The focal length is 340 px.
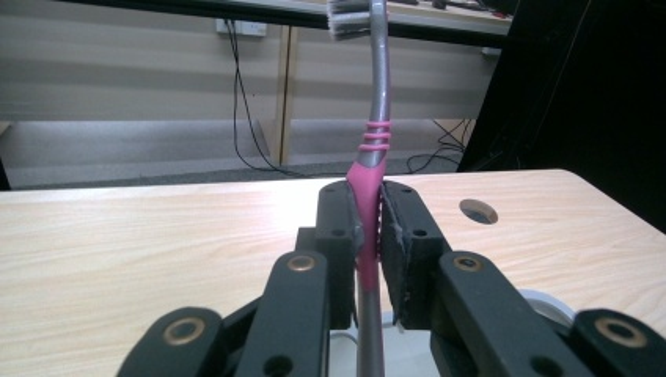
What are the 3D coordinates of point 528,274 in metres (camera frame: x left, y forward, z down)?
(-0.206, 0.353, 0.090)

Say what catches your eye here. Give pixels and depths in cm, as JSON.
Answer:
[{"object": "toothbrush", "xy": [369, 157], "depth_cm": 11.2}]

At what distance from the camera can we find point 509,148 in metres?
1.342

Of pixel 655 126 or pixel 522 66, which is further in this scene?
pixel 522 66

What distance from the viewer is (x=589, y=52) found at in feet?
3.443

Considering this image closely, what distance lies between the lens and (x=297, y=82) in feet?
4.617

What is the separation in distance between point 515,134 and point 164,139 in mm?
1425

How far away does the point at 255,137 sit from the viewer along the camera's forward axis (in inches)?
58.27

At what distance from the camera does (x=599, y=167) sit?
1.075 meters

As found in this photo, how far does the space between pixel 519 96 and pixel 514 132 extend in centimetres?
13.6

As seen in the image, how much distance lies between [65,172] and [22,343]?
4.757 feet

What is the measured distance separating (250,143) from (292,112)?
0.770ft

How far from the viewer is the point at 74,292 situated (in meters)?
0.261

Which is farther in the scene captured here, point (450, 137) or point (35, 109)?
point (450, 137)

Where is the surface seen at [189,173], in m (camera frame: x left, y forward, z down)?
(0.612, 1.460, -0.061)

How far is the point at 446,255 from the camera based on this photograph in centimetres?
7.4

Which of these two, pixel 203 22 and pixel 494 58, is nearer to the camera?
pixel 203 22

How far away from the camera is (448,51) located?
1.543 m
